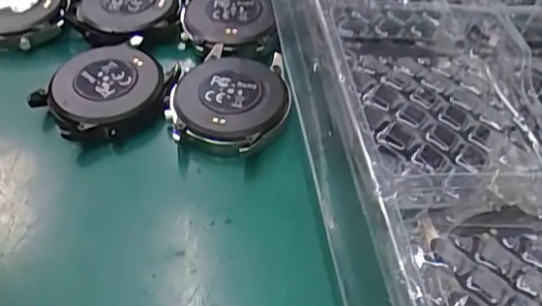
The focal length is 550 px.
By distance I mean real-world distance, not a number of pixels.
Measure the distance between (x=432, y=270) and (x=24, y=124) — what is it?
199mm

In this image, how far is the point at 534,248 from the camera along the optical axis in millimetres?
137

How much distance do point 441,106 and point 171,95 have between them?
0.104 meters

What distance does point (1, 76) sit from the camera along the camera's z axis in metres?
0.248

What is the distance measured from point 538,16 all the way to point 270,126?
0.106 metres

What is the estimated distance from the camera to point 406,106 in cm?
16.1

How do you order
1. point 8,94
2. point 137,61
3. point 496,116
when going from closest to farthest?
point 496,116 → point 137,61 → point 8,94

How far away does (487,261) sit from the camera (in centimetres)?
13.0

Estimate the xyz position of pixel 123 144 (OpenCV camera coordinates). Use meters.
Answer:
(-0.055, -0.003, 0.208)

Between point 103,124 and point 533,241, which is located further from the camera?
point 103,124

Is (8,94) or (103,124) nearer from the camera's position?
(103,124)

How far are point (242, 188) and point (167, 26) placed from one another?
83 millimetres

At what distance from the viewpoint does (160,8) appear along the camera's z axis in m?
0.250

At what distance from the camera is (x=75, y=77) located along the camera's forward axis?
0.714 ft

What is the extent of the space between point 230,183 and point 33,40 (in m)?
0.111

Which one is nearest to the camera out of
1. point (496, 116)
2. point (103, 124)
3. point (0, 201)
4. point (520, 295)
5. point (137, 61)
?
point (520, 295)

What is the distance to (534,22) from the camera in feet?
0.663

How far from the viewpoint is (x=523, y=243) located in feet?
0.447

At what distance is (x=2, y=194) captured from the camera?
27.3 centimetres

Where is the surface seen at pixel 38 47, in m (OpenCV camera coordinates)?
(-0.101, -0.046, 0.242)

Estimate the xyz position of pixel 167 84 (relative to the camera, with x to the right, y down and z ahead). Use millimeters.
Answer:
(-41, -27, 221)

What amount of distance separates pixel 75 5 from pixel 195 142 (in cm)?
10.3
